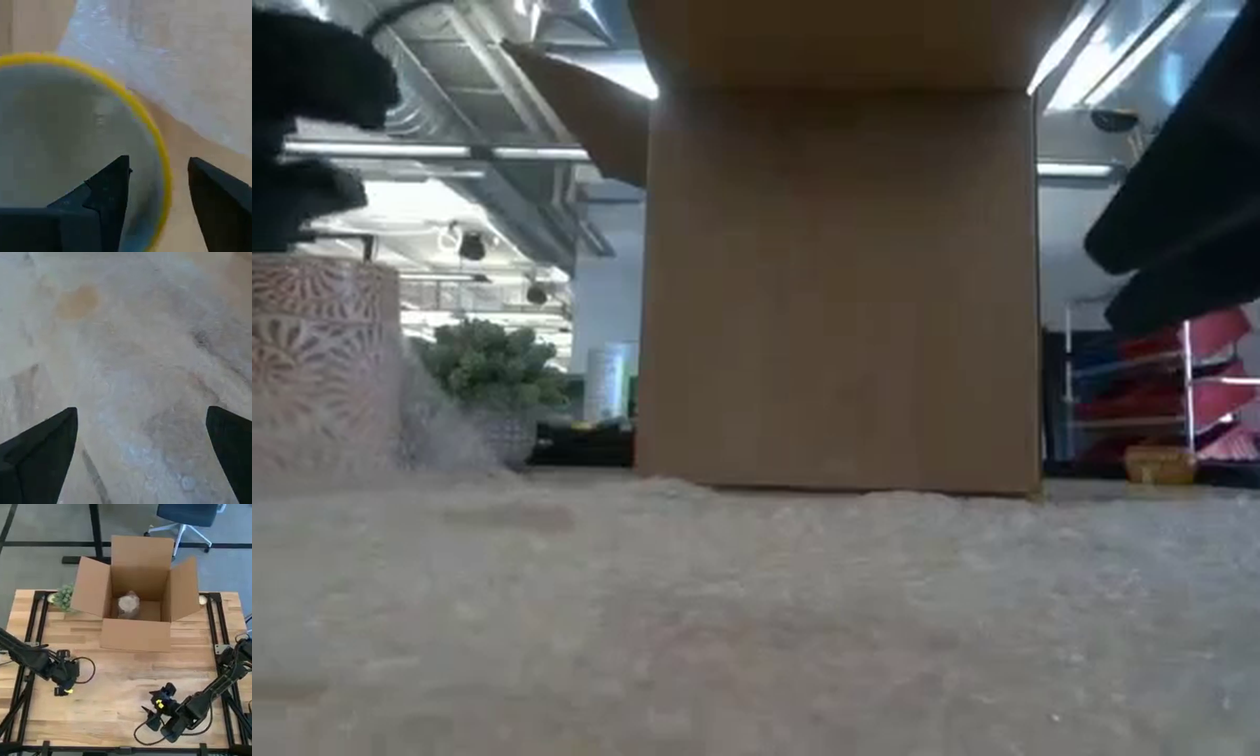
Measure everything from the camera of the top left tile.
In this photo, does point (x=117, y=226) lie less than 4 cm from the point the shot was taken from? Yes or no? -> no
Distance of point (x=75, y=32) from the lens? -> around 18.1 cm
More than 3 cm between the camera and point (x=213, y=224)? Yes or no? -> yes
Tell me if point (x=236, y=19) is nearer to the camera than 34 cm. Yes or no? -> yes
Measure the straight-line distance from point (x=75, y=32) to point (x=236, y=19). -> around 12.4 cm
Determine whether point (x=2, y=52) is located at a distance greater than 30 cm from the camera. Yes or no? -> no
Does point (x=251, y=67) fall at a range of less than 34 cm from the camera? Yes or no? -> yes
